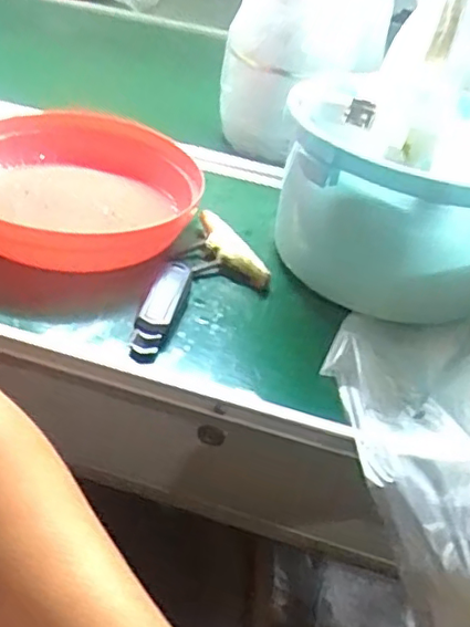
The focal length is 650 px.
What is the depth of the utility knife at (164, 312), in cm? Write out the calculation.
Edge pixels: (187, 265), (134, 360)
True size across the view ≈ 7.9 cm
Size in the image = √((187 − 134)² + (360 − 265)²) = 109 px
Distance from the camera = focal length × true size / size in the image = 650 × 7.9 / 109 = 47.1 cm
